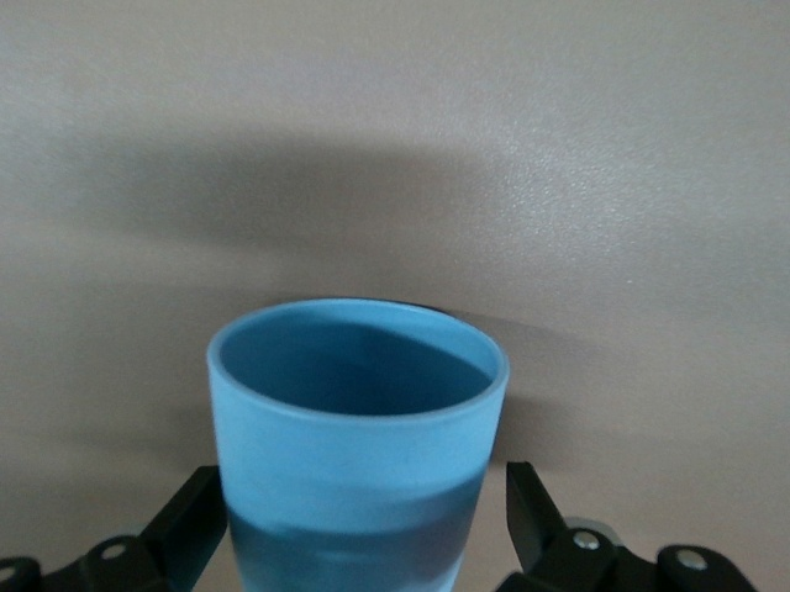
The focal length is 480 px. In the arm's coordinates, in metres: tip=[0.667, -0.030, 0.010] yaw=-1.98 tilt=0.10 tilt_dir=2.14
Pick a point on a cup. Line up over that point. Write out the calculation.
Cup: at (358, 406)
Spot straight below the gripper: (366, 471)
Gap right in the picture: about -0.002 m
Gap up in the picture: about 0.021 m
Picture right, in the arm's axes = (cos(yaw), sin(yaw)) = (cos(-1.98), sin(-1.98)) = (-0.398, -0.917)
Picture up, in the arm's axes = (-sin(yaw), cos(yaw)) = (0.917, -0.398)
Move = gap right * picture right + gap up * picture up = -0.002 * (-0.398, -0.917) + 0.021 * (0.917, -0.398) = (0.020, -0.007) m
Target = tip + move = (0.667, -0.030) + (0.020, -0.007) = (0.687, -0.037) m
Length of the move = sqrt(0.020^2 + (-0.007)^2) = 0.021 m
Lined up before the move (within 0.02 m)? 0.021 >= 0.02, so no
